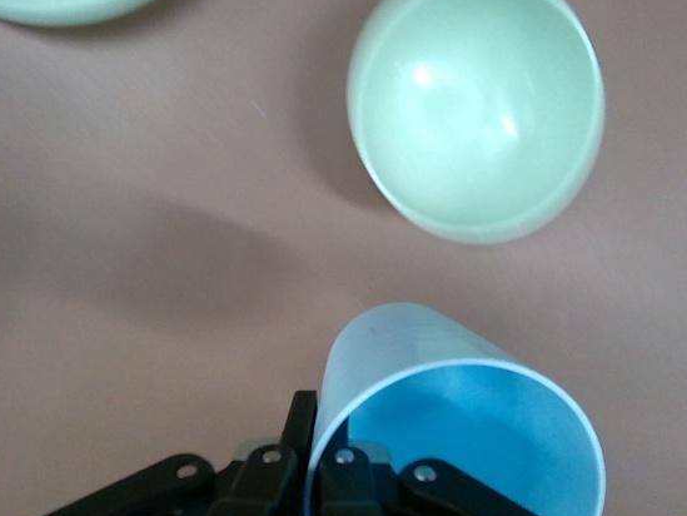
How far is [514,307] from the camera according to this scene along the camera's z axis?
0.328 m

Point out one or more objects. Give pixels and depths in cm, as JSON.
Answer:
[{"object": "bowl", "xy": [474, 98], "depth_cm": 28.4}]

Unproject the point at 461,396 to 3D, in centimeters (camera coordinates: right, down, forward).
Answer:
(4.8, 5.7, 19.8)

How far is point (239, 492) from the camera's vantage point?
0.099m

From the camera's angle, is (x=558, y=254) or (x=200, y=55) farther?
(x=558, y=254)

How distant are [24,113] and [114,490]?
0.249 metres

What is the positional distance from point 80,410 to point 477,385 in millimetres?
249

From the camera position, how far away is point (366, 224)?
306mm

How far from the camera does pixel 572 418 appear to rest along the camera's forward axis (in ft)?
0.451

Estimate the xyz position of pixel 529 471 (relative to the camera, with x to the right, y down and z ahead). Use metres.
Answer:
(0.060, 0.069, 0.155)

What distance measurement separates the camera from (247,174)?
29.1 centimetres

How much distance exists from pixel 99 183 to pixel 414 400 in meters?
0.215

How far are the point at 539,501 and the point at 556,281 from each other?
0.685 feet

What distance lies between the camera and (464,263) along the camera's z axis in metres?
0.318

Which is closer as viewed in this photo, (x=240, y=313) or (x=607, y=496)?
(x=240, y=313)

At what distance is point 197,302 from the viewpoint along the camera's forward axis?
30.1 cm

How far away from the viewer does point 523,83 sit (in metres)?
0.277

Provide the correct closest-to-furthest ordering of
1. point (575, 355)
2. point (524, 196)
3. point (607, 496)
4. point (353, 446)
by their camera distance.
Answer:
point (353, 446) < point (524, 196) < point (575, 355) < point (607, 496)
